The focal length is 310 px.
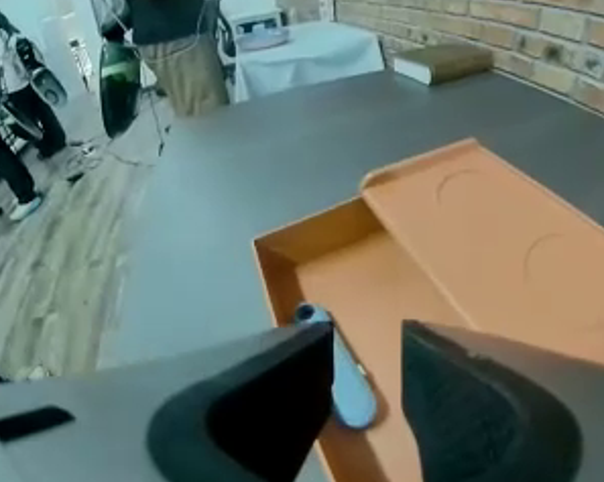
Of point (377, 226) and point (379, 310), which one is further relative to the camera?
point (377, 226)

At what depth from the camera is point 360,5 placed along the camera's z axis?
1.119 metres

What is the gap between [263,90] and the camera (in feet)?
3.679

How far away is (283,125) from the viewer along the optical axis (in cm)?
54.5

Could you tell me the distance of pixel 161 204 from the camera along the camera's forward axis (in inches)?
17.15

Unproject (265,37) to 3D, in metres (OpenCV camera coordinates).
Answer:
(-0.194, -0.874, 1.181)

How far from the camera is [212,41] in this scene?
0.987m

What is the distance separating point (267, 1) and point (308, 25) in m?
2.251

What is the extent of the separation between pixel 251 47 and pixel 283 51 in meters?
0.153

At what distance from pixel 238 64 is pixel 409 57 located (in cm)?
71.6

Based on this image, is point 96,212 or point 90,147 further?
point 90,147

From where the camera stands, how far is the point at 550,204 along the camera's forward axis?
0.194m

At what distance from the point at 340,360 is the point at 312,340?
0.434 ft

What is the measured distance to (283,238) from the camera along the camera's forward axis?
0.901 feet

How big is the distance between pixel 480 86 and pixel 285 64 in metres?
0.794

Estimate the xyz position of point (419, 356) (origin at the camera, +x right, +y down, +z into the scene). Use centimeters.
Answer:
(3.8, 4.0, 9.8)

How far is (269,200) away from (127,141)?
2922 mm

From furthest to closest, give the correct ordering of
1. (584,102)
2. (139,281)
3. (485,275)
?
(584,102) → (139,281) → (485,275)

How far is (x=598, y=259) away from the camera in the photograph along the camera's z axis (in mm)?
153

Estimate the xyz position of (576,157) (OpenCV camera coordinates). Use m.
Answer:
(0.386, -0.103, 0.318)

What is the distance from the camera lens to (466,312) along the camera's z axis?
0.558 ft

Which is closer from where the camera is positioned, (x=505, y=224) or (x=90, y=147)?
(x=505, y=224)

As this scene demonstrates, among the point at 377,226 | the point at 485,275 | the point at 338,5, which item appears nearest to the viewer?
the point at 485,275
